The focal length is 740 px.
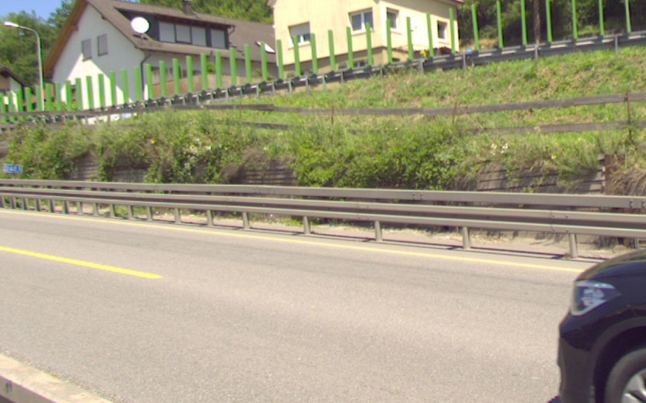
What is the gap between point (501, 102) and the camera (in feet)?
55.3

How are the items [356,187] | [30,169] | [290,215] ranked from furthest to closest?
[30,169] > [356,187] > [290,215]

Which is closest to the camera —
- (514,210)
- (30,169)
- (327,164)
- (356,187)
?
(514,210)

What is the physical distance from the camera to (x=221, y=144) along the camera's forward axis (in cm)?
1957

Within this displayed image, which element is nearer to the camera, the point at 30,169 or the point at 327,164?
the point at 327,164

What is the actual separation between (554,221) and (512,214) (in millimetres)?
681

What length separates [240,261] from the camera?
444 inches

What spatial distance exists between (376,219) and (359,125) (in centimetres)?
599

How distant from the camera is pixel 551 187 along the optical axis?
492 inches

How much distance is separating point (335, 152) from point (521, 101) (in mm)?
4409

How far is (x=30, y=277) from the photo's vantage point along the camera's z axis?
1049cm

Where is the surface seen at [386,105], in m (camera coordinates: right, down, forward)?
(1.67, -2.41, 19.03)

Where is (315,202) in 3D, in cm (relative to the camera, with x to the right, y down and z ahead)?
(-12, 2, 1714)

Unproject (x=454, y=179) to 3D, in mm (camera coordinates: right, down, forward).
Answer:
(2534, -405, 13920)

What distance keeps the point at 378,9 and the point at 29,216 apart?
20346mm

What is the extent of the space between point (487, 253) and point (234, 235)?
19.2 feet

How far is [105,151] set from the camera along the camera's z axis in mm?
23760

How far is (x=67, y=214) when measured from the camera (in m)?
22.7

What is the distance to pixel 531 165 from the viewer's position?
1278cm

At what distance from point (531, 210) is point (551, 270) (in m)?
3.67

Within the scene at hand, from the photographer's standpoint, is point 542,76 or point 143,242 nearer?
point 143,242

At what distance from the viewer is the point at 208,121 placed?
66.9 ft

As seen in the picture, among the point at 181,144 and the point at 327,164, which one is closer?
the point at 327,164
